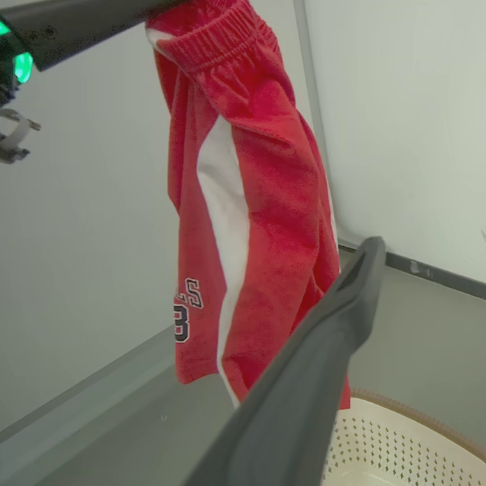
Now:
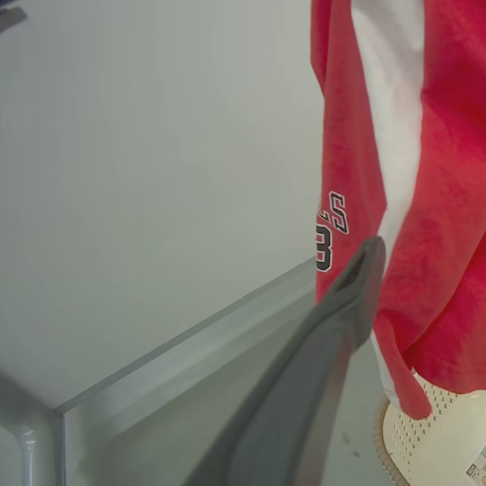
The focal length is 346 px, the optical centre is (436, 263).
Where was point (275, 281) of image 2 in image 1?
[112, 367]
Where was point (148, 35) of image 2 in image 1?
out of view
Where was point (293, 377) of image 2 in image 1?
on the gripper
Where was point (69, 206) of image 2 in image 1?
out of view
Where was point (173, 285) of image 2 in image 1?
out of view
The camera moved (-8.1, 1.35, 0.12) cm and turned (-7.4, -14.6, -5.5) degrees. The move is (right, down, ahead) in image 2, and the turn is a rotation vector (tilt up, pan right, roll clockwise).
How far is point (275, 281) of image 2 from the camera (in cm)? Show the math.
In image 1: (112, 367)
Lens distortion: too large to triangulate
Depth ~ 79.4 cm
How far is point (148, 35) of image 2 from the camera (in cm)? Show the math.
In image 1: out of view, so can't triangulate
Depth ~ 48.4 cm
